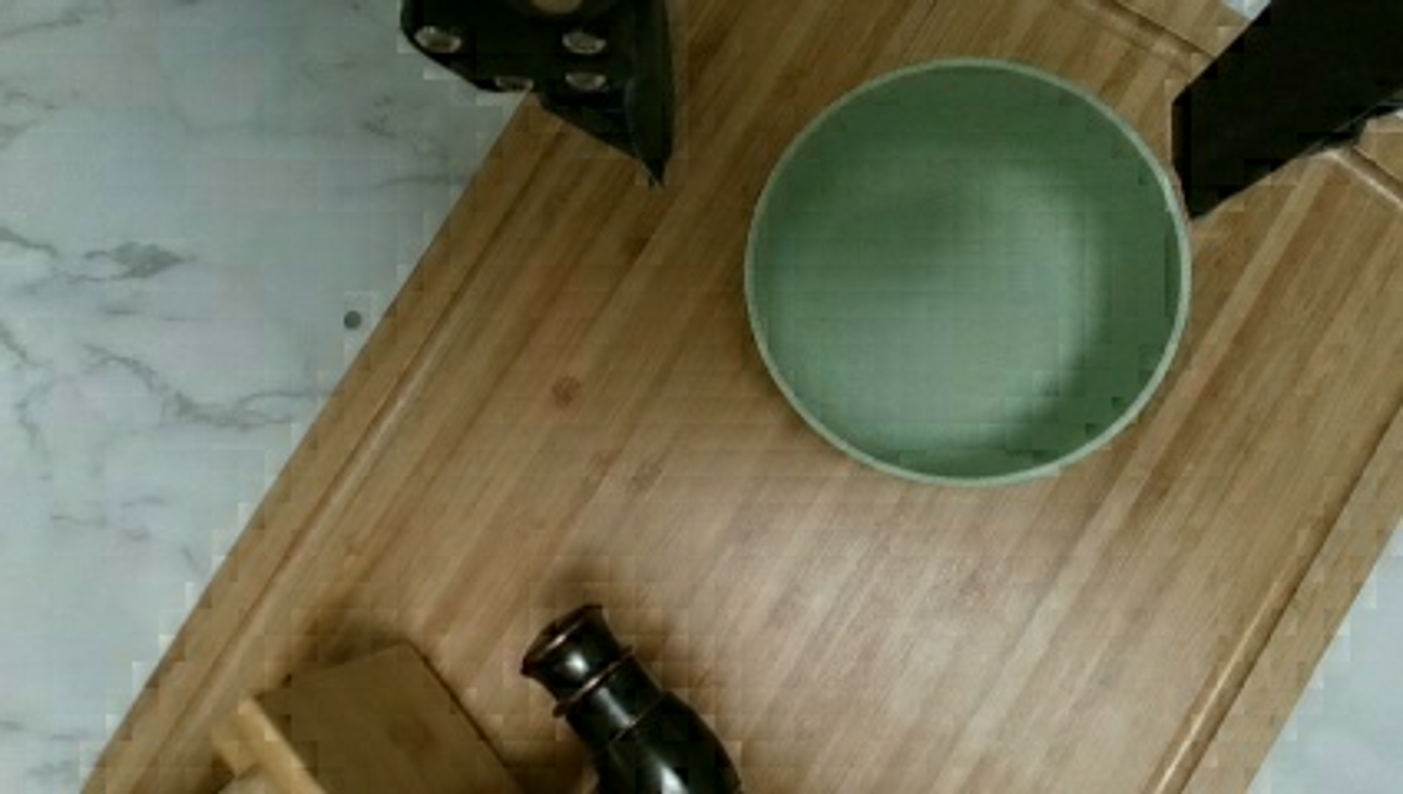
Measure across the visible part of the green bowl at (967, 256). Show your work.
Actual size ≈ 11.6 cm
Edge pixels: (967, 61), (967, 481)
Apparent size = 481 − 61 = 420 px
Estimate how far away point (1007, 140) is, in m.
0.306
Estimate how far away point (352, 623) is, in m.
0.319
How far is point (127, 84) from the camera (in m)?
0.364
